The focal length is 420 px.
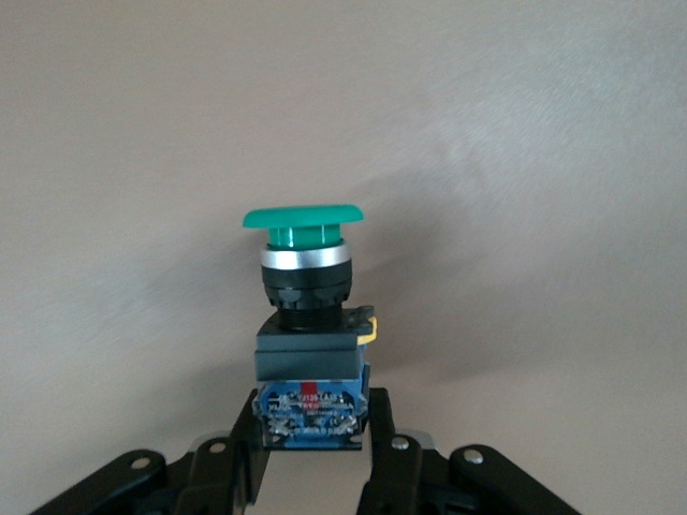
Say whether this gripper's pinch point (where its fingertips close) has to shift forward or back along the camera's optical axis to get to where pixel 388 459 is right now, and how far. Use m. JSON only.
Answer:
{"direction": "back", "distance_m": 0.055}

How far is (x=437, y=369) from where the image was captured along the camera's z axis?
18.3 centimetres

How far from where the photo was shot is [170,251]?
19.2 centimetres

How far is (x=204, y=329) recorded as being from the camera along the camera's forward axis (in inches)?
7.68

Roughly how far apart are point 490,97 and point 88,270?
19.8cm

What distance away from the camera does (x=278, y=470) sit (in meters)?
0.200

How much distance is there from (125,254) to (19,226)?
0.183 ft

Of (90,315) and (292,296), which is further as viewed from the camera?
(90,315)

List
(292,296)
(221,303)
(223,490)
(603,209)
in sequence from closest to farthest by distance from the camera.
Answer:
1. (223,490)
2. (292,296)
3. (603,209)
4. (221,303)

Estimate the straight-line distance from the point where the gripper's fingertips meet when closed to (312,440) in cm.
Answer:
3.3

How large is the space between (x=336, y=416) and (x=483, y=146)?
0.391 ft

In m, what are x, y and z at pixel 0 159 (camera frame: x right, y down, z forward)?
(-0.164, -0.048, 0.196)

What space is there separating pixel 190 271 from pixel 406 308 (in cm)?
10.0

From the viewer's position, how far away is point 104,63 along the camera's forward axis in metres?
0.184

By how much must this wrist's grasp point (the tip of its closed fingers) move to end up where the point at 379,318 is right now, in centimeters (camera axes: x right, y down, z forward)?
(2.5, -3.4, 1.9)

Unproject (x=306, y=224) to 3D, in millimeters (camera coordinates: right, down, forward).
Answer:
(-12, -10, 122)

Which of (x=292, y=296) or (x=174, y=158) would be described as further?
(x=174, y=158)

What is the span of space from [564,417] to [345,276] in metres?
0.125

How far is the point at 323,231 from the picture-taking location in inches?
4.92

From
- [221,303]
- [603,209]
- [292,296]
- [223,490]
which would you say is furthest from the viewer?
[221,303]

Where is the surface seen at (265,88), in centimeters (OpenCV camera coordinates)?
(-3.4, -7.3, 17.7)

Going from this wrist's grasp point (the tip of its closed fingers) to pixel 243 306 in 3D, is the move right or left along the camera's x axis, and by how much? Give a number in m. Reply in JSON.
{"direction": "left", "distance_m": 0.037}

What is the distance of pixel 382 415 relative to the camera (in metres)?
0.136

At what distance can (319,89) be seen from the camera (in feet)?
0.571

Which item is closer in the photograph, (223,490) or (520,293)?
(223,490)

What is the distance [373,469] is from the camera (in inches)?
4.14

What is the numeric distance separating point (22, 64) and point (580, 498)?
0.320 m
